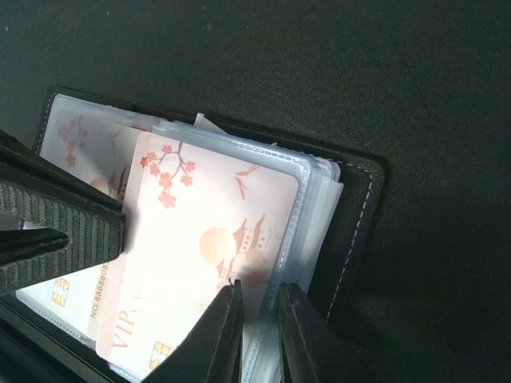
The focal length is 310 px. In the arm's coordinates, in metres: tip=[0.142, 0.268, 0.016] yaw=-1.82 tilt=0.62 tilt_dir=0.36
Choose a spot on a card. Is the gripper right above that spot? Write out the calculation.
Card: at (208, 215)
Where the gripper would land: (261, 301)
Gap right in the image: about -0.016 m
Gap up in the image: about 0.027 m
Image right, in the arm's axes = (cos(yaw), sin(yaw)) = (cos(-1.82), sin(-1.82)) = (-0.247, -0.969)
Image up, in the arm's axes = (-sin(yaw), cos(yaw)) = (0.969, -0.247)
Move = gap right * image right + gap up * image up = -0.016 * (-0.247, -0.969) + 0.027 * (0.969, -0.247) = (0.030, 0.009) m
Target = tip + move = (0.142, 0.268) + (0.030, 0.009) = (0.172, 0.277) m
Distance to move = sqrt(0.030^2 + 0.009^2) = 0.031 m
Lined up (within 0.02 m)? 0.031 >= 0.02, so no
